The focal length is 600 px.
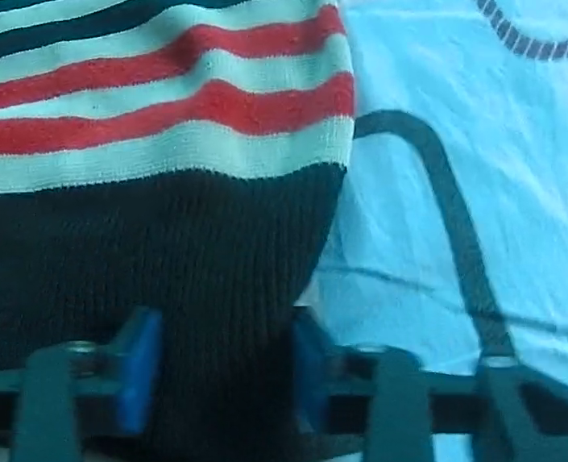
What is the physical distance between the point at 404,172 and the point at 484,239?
0.033 meters

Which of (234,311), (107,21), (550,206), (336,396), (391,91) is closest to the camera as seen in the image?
(336,396)

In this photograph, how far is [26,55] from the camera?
23.5cm

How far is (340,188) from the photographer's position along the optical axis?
0.185m

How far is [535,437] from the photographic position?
70 mm

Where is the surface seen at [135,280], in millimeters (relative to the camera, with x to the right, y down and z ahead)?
(-37, 13, 148)

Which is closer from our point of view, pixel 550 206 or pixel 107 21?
pixel 550 206

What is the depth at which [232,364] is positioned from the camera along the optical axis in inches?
5.28

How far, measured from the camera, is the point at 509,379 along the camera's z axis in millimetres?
88

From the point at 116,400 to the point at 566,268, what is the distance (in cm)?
13.1

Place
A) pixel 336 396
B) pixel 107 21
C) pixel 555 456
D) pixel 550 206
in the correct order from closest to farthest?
pixel 555 456, pixel 336 396, pixel 550 206, pixel 107 21

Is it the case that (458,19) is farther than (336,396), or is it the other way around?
(458,19)

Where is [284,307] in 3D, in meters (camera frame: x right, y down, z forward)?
(0.000, 0.018, 0.139)

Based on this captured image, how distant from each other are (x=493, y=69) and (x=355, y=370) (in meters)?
0.144

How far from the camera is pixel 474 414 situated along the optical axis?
0.293 feet

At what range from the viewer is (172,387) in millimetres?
131

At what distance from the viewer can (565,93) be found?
0.628 feet

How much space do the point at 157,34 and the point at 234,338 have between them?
0.146 meters

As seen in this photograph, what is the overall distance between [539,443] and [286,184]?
121 millimetres

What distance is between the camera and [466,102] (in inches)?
7.78

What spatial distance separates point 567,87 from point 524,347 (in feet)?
0.320

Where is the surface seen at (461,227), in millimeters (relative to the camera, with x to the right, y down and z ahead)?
(53, 0, 174)

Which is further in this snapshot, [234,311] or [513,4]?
[513,4]
